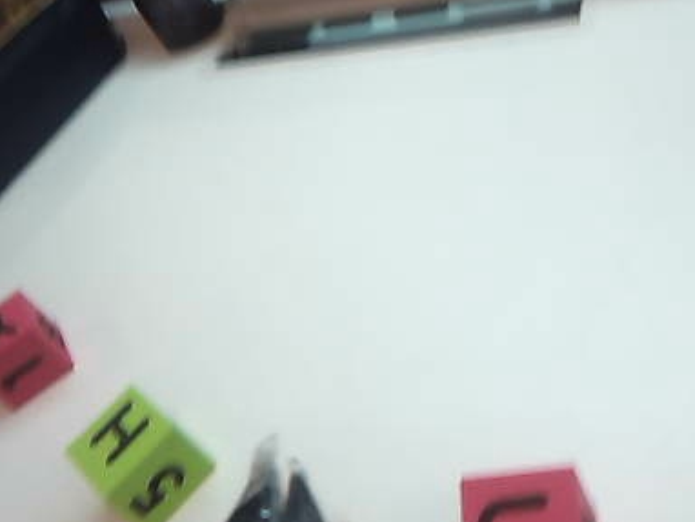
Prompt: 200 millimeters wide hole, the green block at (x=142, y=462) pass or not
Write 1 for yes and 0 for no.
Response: 1

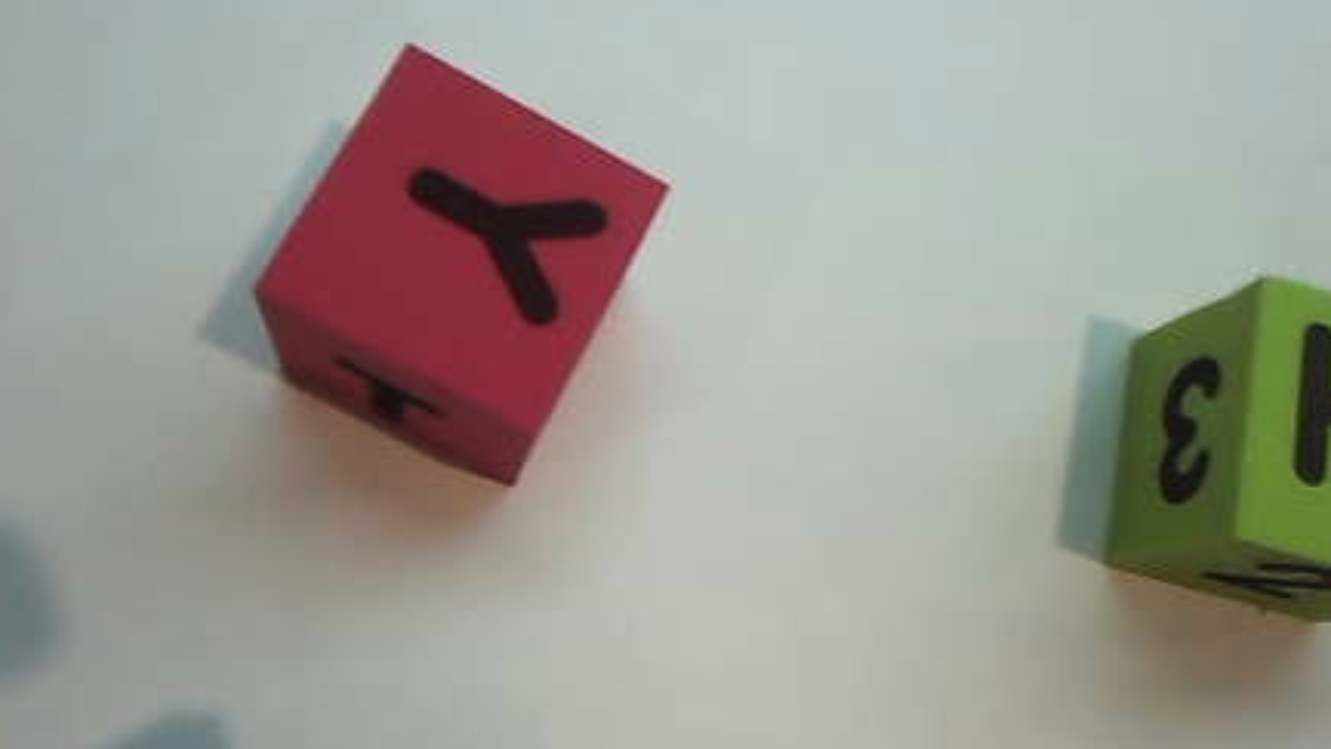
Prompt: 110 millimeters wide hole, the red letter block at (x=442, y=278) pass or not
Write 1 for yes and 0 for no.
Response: 1

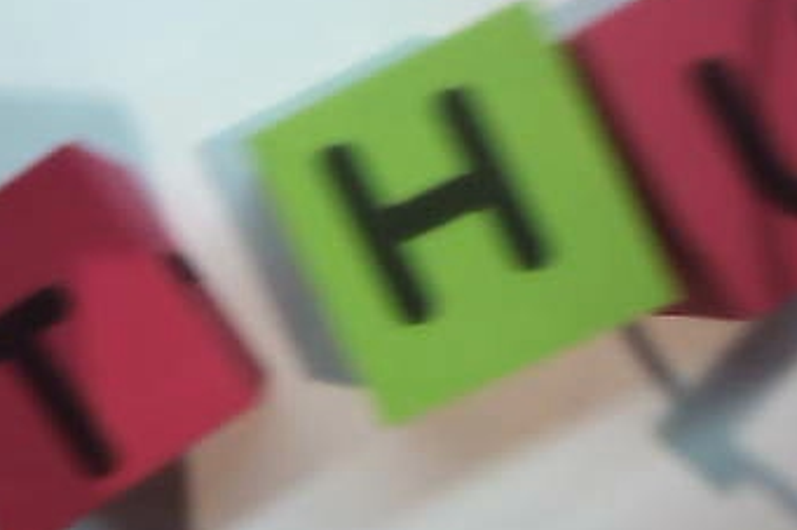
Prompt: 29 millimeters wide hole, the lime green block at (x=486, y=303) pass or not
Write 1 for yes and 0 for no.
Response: 0

